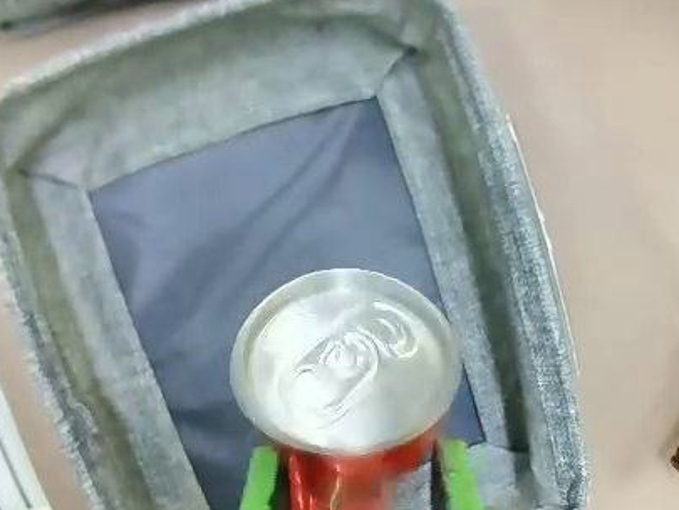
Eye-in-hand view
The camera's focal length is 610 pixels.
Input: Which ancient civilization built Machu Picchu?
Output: The Inca
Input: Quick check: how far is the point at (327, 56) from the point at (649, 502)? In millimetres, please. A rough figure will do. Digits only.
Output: 353
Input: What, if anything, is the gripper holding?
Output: A red drink can
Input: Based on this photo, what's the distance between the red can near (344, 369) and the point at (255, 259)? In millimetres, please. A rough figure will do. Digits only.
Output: 177
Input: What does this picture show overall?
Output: A gripper with green fingers holds a red drink can with a silver top over a grey fabric bin lined with dark blue-grey cloth at the bottom.
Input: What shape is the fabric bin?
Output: It is roughly rectangular with rounded corners.
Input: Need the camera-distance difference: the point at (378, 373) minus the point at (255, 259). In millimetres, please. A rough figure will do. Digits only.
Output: -169
